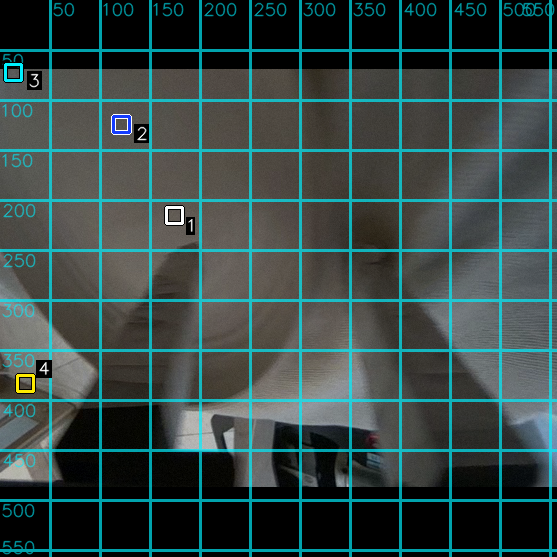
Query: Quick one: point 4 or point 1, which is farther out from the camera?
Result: point 4
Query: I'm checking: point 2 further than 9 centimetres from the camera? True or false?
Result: true
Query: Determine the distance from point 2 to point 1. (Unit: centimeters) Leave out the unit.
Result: 4.4
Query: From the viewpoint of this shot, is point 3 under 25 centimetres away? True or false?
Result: true
